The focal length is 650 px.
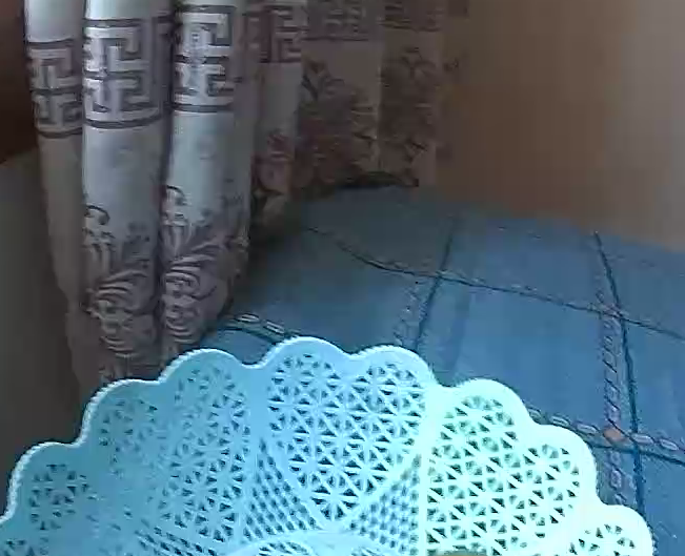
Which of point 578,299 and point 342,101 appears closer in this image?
point 578,299

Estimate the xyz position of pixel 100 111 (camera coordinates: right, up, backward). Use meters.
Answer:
(-0.104, 0.075, -0.264)

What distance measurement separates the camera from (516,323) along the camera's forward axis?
0.392m

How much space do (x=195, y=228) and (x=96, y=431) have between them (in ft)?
0.382

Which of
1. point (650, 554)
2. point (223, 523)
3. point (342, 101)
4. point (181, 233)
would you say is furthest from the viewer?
point (342, 101)

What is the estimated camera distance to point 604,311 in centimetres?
41.5

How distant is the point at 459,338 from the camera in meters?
0.372

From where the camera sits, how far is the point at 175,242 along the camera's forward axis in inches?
12.03

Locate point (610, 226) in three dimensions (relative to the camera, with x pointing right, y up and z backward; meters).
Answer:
(0.503, 0.110, -1.154)

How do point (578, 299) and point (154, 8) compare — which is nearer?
point (154, 8)

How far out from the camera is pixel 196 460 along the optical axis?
0.804 ft

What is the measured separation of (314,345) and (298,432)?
3.7cm

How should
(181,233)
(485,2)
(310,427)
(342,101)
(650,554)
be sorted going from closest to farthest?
(650,554) → (310,427) → (181,233) → (342,101) → (485,2)

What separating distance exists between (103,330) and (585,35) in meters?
1.010

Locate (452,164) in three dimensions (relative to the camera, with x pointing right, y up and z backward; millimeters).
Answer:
(205, 216, -1196)

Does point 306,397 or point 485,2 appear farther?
point 485,2

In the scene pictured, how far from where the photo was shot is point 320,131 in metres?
0.602

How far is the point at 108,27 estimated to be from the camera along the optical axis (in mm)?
249

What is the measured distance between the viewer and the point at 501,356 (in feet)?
1.183

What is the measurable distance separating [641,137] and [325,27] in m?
0.755

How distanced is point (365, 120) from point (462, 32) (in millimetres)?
569

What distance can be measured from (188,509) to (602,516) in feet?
0.511

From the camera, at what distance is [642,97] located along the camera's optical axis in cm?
104.0
